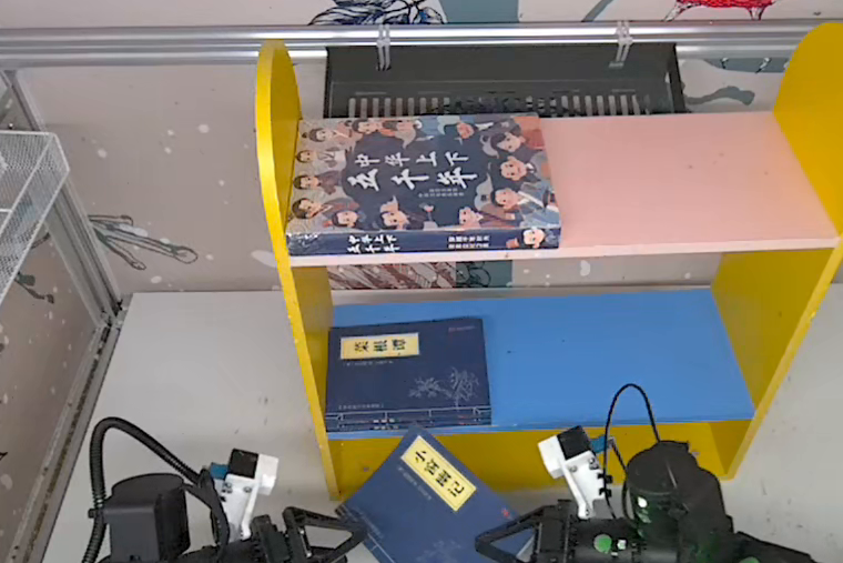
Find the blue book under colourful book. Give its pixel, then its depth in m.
(395, 375), 0.928 m
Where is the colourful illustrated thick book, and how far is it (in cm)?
(365, 183), 72.3 cm
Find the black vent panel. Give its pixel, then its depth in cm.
(416, 81), 95.5 cm
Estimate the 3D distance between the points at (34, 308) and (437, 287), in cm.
56.9
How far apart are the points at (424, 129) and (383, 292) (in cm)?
49.4
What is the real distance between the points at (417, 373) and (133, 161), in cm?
50.5
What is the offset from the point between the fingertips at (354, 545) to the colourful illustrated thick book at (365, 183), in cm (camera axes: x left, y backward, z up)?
-1.6, 5.0, 33.5
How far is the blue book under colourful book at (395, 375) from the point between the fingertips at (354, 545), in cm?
22.5
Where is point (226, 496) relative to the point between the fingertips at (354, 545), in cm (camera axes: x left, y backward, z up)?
11.5, 2.4, 5.1
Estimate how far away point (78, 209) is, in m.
1.141
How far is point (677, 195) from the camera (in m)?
0.757
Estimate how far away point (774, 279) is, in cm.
76.9
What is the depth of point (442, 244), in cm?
68.7
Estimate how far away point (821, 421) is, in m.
1.082
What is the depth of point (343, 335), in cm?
95.8
